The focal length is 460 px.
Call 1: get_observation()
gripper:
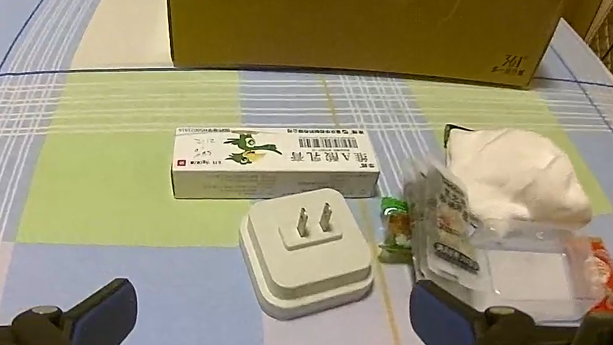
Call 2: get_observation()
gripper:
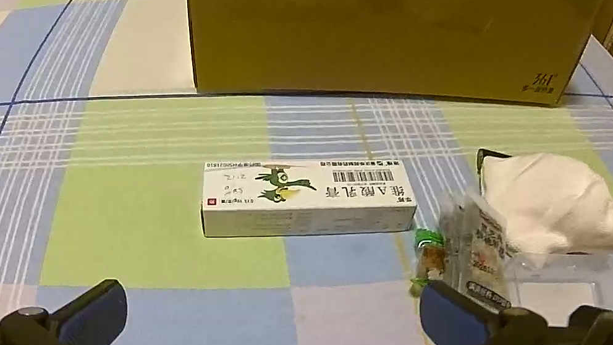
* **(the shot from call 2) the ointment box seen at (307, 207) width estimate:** 4.5 cm
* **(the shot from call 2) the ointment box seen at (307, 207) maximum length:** 12.4 cm
